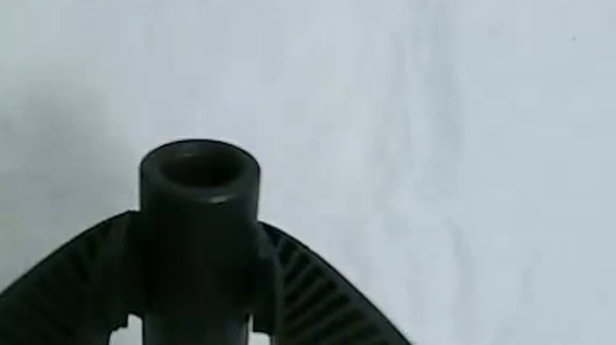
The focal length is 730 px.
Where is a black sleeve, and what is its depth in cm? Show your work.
Position in the image: (196, 248)
Opposite edges: (140, 259), (266, 259)
Size in pixels = 266 − 140 = 126 px
Actual size ≈ 2.2 cm
Distance = focal length × actual size ÷ size in pixels = 730 × 2.2 ÷ 126 = 12.7 cm
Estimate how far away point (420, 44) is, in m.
0.18
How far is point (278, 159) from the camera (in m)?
0.18
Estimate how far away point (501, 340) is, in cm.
17.1
